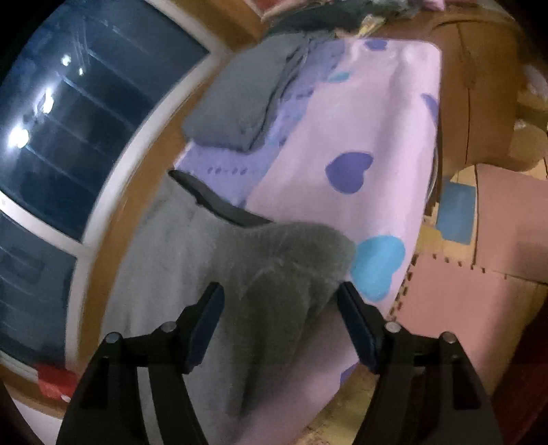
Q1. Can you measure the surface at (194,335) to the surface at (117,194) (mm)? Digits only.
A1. 485

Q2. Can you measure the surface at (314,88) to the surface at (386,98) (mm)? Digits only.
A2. 114

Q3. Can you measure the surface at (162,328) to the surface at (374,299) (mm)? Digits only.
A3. 119

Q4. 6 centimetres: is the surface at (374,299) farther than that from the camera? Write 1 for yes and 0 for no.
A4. 1

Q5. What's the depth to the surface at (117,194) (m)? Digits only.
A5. 0.392

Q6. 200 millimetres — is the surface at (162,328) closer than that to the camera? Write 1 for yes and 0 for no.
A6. 1

